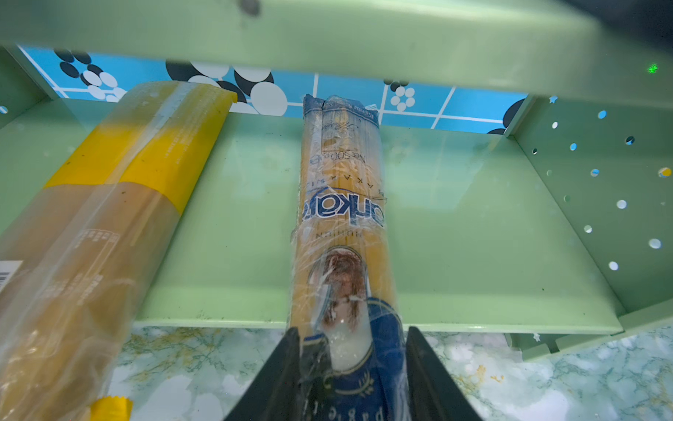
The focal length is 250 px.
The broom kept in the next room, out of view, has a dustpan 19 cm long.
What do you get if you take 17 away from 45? 28
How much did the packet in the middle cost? Can't tell from the photo
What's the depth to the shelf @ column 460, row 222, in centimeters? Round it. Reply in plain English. Roughly 20 cm.
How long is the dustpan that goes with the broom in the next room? 19 cm
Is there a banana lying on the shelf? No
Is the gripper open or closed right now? Open
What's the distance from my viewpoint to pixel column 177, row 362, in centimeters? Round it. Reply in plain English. Estimated at 25 cm.
